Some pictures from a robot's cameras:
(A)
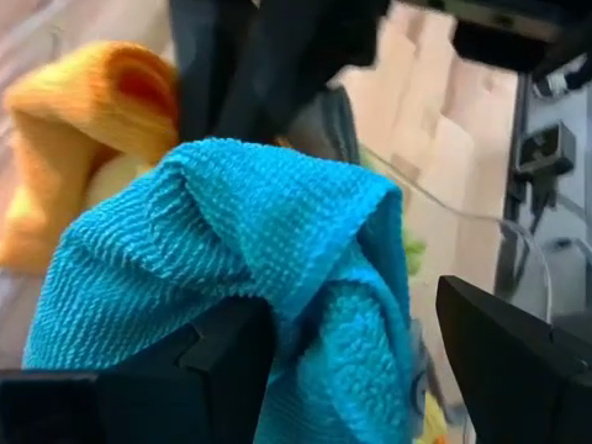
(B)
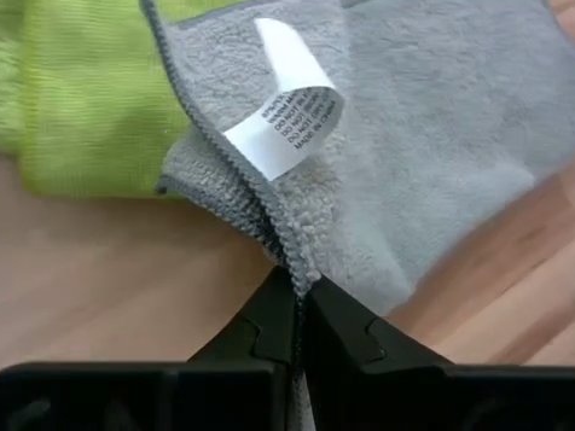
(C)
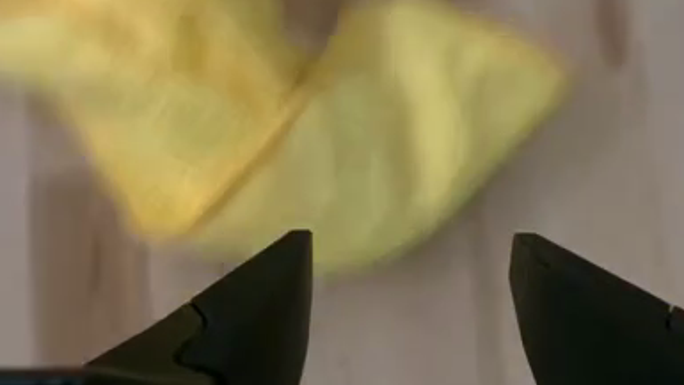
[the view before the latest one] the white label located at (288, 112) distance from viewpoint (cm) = 11
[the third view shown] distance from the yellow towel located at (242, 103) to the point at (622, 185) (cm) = 17
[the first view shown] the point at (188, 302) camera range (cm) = 10
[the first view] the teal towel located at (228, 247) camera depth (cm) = 9
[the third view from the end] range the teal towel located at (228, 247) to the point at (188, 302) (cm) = 2
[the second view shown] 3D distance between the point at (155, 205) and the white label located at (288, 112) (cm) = 9
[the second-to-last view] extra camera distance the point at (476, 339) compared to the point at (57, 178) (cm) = 9
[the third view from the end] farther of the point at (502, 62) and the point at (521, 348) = point at (502, 62)
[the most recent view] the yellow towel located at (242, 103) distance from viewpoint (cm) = 21
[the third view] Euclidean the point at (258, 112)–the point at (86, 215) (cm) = 8
